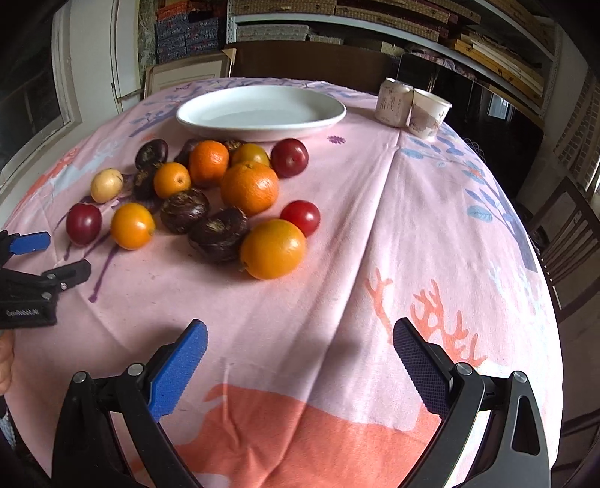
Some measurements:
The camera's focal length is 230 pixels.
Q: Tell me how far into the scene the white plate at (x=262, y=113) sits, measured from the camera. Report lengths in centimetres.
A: 32.4 centimetres
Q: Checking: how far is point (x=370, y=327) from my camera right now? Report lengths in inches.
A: 5.1 inches
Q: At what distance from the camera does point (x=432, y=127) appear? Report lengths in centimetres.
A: 31.2 centimetres
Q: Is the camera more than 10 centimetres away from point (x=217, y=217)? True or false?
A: True
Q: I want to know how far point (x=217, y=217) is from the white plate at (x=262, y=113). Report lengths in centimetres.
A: 26.7 centimetres
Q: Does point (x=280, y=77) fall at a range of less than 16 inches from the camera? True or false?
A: False
